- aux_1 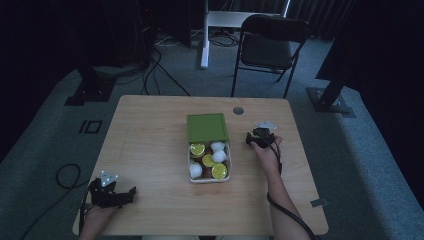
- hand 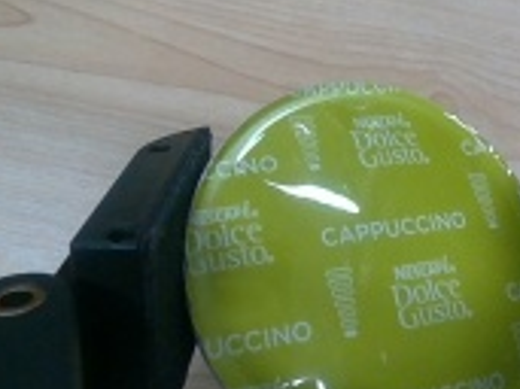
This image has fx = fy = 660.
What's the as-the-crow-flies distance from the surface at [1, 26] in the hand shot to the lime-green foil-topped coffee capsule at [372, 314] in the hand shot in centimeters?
13.4
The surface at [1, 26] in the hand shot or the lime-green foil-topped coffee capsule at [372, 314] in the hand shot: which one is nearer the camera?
lime-green foil-topped coffee capsule at [372, 314] in the hand shot
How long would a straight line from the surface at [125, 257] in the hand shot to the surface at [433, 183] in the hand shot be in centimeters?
3.7
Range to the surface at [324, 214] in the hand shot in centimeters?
7.8
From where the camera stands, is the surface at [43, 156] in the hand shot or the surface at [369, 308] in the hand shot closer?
surface at [369, 308] in the hand shot
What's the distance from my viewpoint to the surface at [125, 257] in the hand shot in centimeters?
6.8
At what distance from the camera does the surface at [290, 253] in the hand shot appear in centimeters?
7.8
